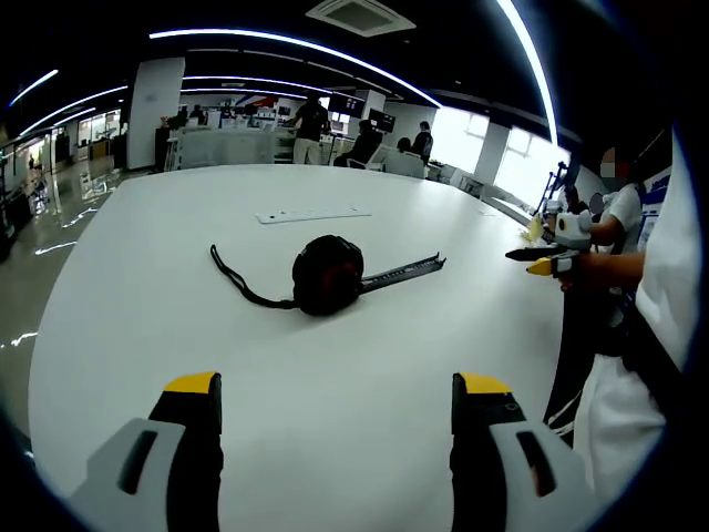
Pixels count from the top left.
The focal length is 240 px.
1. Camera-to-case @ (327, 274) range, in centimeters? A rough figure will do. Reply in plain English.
25 centimeters from the camera.
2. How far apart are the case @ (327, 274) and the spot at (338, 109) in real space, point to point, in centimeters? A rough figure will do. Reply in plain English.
I'd say 387 centimeters.
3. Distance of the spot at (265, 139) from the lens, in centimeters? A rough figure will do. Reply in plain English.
It's about 91 centimeters away.
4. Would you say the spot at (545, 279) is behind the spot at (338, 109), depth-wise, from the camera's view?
no
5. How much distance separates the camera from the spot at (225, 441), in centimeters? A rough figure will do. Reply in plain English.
Roughly 13 centimeters.
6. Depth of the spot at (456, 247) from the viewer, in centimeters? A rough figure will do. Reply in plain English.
57 centimeters or so.
